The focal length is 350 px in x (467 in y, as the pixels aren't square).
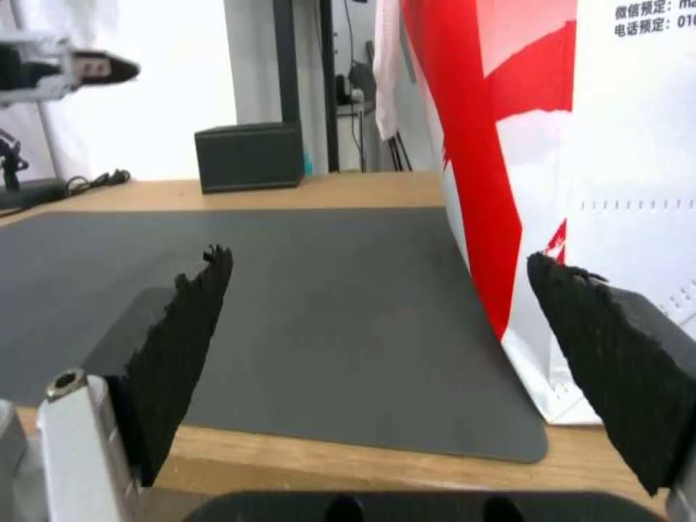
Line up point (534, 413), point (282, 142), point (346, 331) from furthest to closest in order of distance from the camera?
1. point (282, 142)
2. point (346, 331)
3. point (534, 413)

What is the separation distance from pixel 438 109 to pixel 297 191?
1.565 ft

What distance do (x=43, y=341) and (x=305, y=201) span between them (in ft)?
1.329

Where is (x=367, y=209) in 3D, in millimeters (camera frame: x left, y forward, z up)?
(-30, 580, 62)

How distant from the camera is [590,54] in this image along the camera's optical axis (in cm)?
17.0

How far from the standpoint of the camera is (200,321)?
4.00 inches

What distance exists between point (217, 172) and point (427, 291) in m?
0.541

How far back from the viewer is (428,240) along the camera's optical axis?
45.8 cm

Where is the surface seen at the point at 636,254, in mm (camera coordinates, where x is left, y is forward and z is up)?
(-152, 185, 3)

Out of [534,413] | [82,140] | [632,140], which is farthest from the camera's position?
[82,140]

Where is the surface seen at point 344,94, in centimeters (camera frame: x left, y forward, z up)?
(2.6, 210.6, 74.4)

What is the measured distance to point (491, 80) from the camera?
0.205 meters

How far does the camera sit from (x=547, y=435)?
8.25 inches

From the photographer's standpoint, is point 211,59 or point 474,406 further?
point 211,59

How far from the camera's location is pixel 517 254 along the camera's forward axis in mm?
215

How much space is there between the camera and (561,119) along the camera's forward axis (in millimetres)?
180

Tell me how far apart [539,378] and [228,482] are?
19.8 cm

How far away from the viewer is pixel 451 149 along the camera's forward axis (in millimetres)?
252

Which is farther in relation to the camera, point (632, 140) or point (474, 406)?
point (474, 406)

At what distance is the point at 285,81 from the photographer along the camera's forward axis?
3.059 feet

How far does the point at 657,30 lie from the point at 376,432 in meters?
0.211

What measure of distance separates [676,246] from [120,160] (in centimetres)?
109.5

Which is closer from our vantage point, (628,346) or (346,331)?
(628,346)
